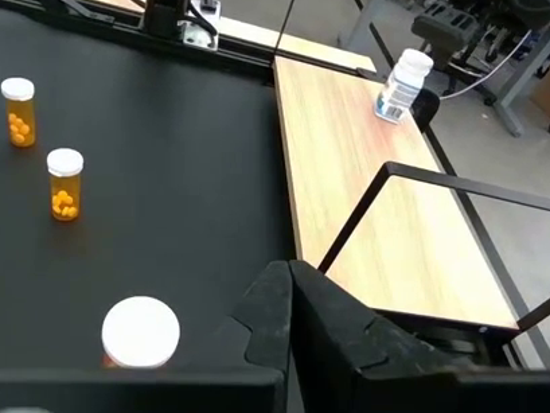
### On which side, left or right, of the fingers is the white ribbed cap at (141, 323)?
Hmm, left.

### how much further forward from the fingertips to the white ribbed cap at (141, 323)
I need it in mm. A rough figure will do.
The white ribbed cap at (141, 323): 121 mm.

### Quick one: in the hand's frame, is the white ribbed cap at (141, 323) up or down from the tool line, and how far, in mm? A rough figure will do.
Roughly 103 mm down.

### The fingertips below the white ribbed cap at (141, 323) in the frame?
No.

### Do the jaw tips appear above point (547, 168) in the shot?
No.

